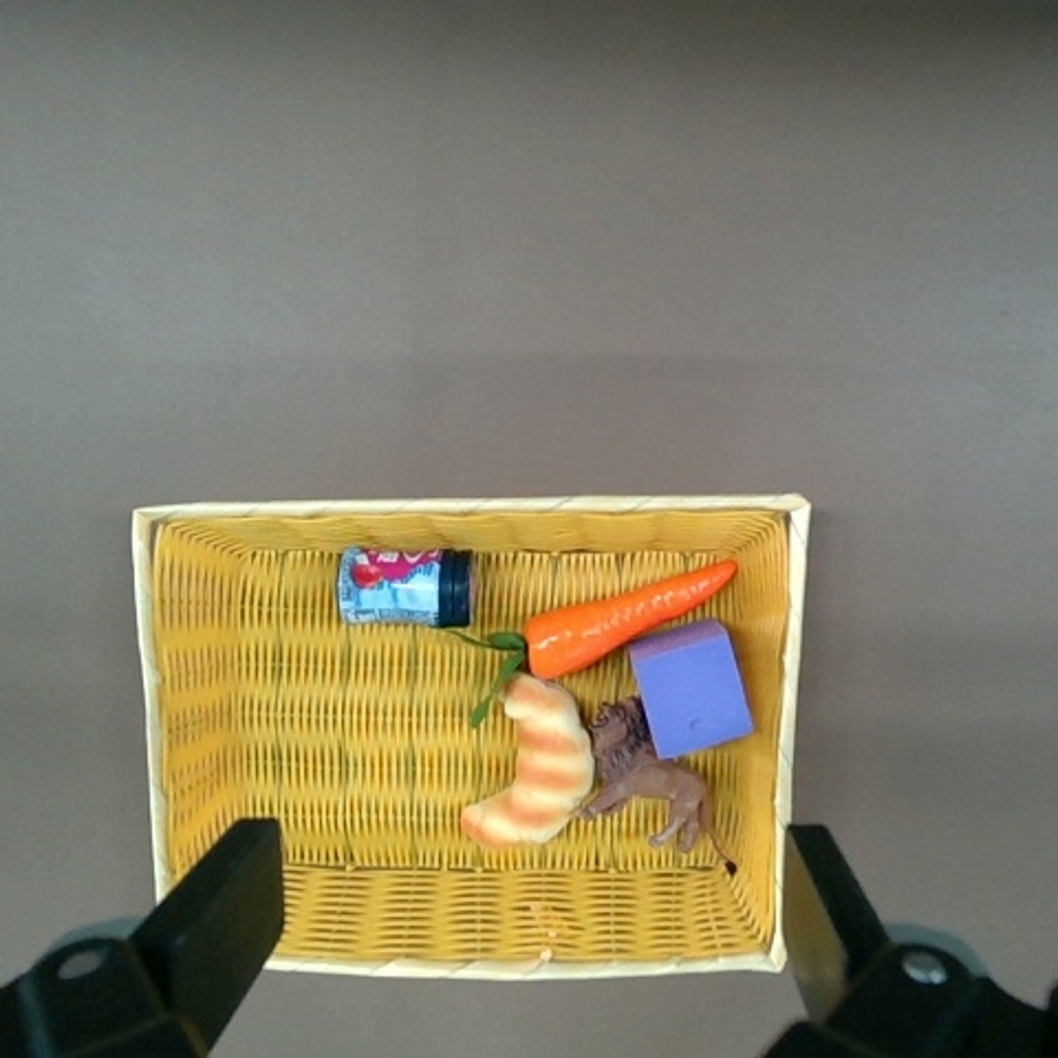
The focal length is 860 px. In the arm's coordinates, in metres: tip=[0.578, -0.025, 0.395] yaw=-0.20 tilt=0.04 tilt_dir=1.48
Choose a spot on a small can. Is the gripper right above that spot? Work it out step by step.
Small can: at (384, 585)
Where the gripper would land: (578, 576)
Gap right in the picture ≈ -0.114 m
Gap up in the picture ≈ 0.002 m
Picture right, in the arm's axes = (cos(yaw), sin(yaw)) = (cos(-0.20), sin(-0.20)) = (0.980, -0.199)
Picture up, in the arm's axes = (-sin(yaw), cos(yaw)) = (0.199, 0.980)
Move = gap right * picture right + gap up * picture up = -0.114 * (0.980, -0.199) + 0.002 * (0.199, 0.980) = (-0.111, 0.025) m
Goal = tip + move = (0.578, -0.025) + (-0.111, 0.025) = (0.467, 0.000) m
Distance to move = sqrt((-0.111)^2 + 0.025^2) = 0.114 m
Lined up (within 0.02 m)? 0.114 >= 0.02, so no
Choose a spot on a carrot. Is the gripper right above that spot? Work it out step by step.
Carrot: at (571, 638)
Where the gripper would land: (578, 576)
Gap right in the picture ≈ -0.003 m
Gap up in the picture ≈ -0.033 m
Picture right, in the arm's axes = (cos(yaw), sin(yaw)) = (cos(-0.20), sin(-0.20)) = (0.980, -0.199)
Picture up, in the arm's axes = (-sin(yaw), cos(yaw)) = (0.199, 0.980)
Move = gap right * picture right + gap up * picture up = -0.003 * (0.980, -0.199) + (-0.033) * (0.199, 0.980) = (-0.010, -0.032) m
Goal = tip + move = (0.578, -0.025) + (-0.010, -0.032) = (0.568, -0.057) m
Distance to move = sqrt((-0.010)^2 + (-0.032)^2) = 0.034 m
Lined up (within 0.02 m)? 0.034 >= 0.02, so no
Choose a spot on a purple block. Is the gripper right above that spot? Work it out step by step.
Purple block: at (688, 673)
Where the gripper would land: (578, 576)
Gap right in the picture ≈ 0.065 m
Gap up in the picture ≈ -0.051 m
Picture right, in the arm's axes = (cos(yaw), sin(yaw)) = (cos(-0.20), sin(-0.20)) = (0.980, -0.199)
Picture up, in the arm's axes = (-sin(yaw), cos(yaw)) = (0.199, 0.980)
Move = gap right * picture right + gap up * picture up = 0.065 * (0.980, -0.199) + (-0.051) * (0.199, 0.980) = (0.054, -0.063) m
Goal = tip + move = (0.578, -0.025) + (0.054, -0.063) = (0.632, -0.088) m
Distance to move = sqrt(0.054^2 + (-0.063)^2) = 0.083 m
Lined up (within 0.02 m)? 0.083 >= 0.02, so no
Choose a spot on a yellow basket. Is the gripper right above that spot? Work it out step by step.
Yellow basket: at (292, 715)
Where the gripper would land: (578, 576)
Gap right in the picture ≈ -0.191 m
Gap up in the picture ≈ -0.091 m
Picture right, in the arm's axes = (cos(yaw), sin(yaw)) = (cos(-0.20), sin(-0.20)) = (0.980, -0.199)
Picture up, in the arm's axes = (-sin(yaw), cos(yaw)) = (0.199, 0.980)
Move = gap right * picture right + gap up * picture up = -0.191 * (0.980, -0.199) + (-0.091) * (0.199, 0.980) = (-0.205, -0.051) m
Goal = tip + move = (0.578, -0.025) + (-0.205, -0.051) = (0.373, -0.076) m
Distance to move = sqrt((-0.205)^2 + (-0.051)^2) = 0.211 m
Lined up (within 0.02 m)? 0.211 >= 0.02, so no
